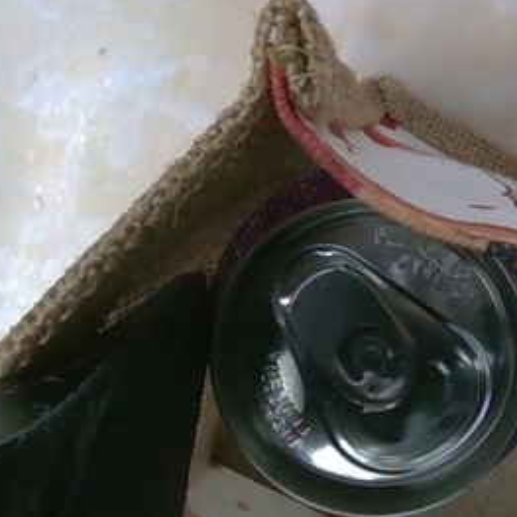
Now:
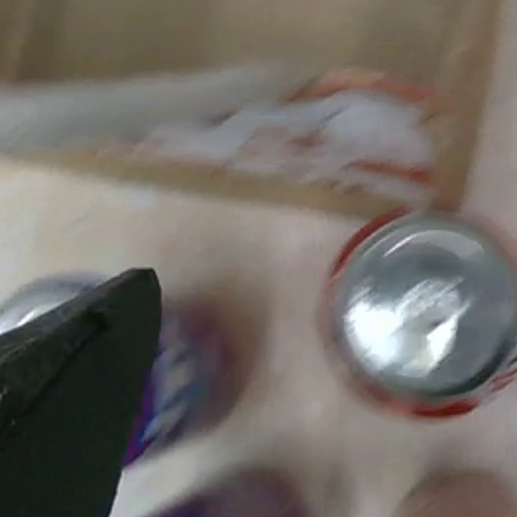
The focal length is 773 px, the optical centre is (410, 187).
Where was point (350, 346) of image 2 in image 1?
out of view
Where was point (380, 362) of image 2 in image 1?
out of view
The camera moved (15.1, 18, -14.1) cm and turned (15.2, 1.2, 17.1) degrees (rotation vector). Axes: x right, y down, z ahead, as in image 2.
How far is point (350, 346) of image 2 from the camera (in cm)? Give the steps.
Same point in image 1: out of view, so can't triangulate
Depth ≈ 22.0 cm
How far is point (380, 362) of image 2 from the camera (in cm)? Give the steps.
Same point in image 1: out of view, so can't triangulate
Depth ≈ 21.8 cm
